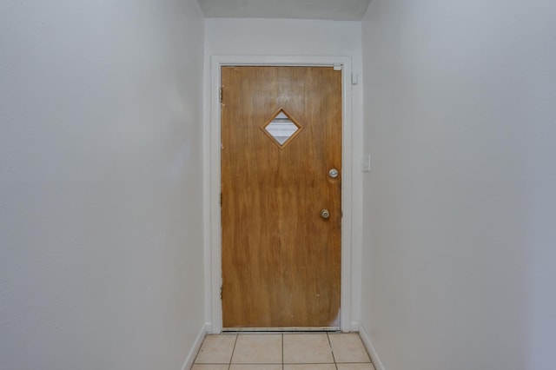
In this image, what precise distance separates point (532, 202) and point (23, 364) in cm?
126

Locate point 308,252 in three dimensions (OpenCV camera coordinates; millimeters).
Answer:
(234, 511, 2059)

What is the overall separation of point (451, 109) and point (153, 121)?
1.22 m

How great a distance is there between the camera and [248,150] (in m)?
2.04

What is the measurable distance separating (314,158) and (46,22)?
1626 mm

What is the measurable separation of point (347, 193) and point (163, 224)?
51.2 inches

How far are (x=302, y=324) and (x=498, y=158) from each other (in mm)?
1781

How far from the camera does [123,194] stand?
995 mm

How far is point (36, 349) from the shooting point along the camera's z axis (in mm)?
648

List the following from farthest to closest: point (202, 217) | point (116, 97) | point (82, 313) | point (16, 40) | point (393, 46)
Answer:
point (202, 217)
point (393, 46)
point (116, 97)
point (82, 313)
point (16, 40)

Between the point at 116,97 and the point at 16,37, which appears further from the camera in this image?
the point at 116,97

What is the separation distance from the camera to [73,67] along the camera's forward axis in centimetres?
75

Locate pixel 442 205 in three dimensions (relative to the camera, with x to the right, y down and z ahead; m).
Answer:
(0.62, 0.08, 1.03)

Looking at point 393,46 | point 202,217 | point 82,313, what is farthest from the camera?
point 202,217

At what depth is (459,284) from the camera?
935 mm

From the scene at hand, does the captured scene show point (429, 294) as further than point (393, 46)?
No

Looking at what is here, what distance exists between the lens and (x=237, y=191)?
2049 millimetres

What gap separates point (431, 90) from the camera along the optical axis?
43.4 inches

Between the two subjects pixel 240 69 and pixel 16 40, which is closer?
pixel 16 40

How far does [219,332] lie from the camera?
2055 mm

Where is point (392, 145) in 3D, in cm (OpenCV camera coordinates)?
(63, -22, 149)

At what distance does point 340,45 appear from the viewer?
6.68 ft

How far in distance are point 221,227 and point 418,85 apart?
156 cm
